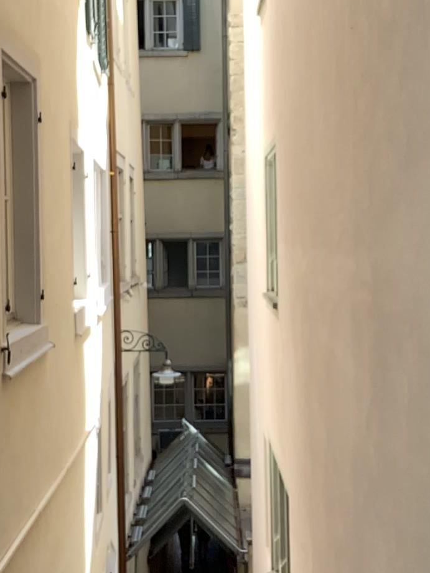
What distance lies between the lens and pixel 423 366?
2.76m

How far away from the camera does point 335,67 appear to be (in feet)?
13.9

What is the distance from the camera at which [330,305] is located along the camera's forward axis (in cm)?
430

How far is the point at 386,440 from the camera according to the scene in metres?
3.38

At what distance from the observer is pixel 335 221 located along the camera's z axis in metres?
4.22

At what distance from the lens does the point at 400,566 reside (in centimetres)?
319

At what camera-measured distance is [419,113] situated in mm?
2800

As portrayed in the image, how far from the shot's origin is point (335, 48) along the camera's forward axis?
4237 millimetres

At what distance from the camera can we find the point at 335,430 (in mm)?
4113
